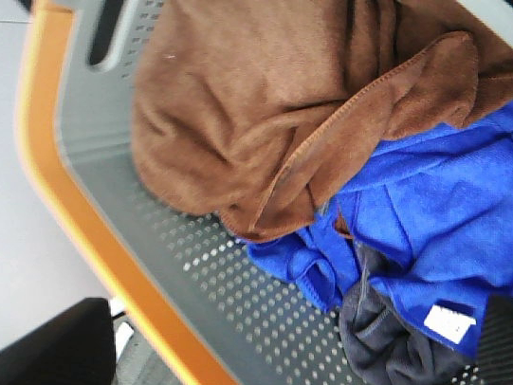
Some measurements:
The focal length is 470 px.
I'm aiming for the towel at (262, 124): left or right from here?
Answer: Left.
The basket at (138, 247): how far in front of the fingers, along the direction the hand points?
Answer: ~22.2 centimeters.
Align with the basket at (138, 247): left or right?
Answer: Left.
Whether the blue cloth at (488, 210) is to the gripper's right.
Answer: Yep.
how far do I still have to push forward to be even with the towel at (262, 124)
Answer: ~24.2 centimeters.
